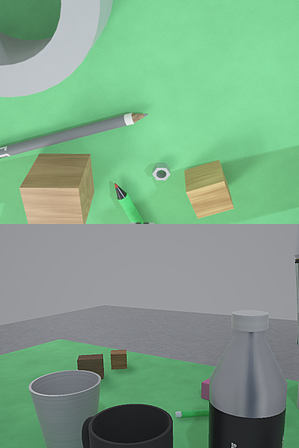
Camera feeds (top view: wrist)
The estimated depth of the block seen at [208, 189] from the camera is 0.245 m.
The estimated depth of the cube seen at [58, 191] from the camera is 0.232 m.
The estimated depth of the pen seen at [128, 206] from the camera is 0.279 m.
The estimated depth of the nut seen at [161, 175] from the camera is 0.269 m.
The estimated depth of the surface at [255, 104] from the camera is 0.237 m.
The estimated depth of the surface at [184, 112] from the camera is 0.244 m.
